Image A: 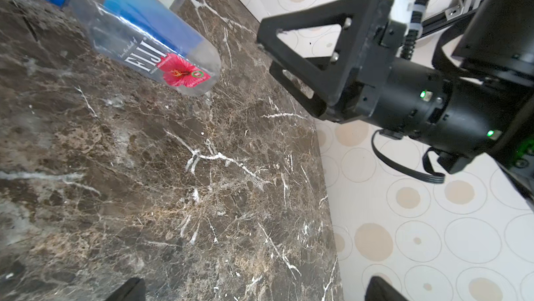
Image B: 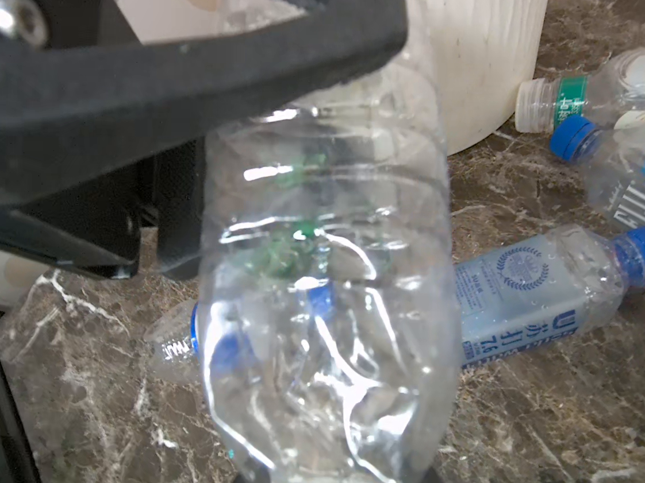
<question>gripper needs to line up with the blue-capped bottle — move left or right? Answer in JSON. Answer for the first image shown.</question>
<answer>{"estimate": "left"}</answer>
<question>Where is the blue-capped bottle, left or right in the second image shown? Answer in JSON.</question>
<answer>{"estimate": "right"}</answer>
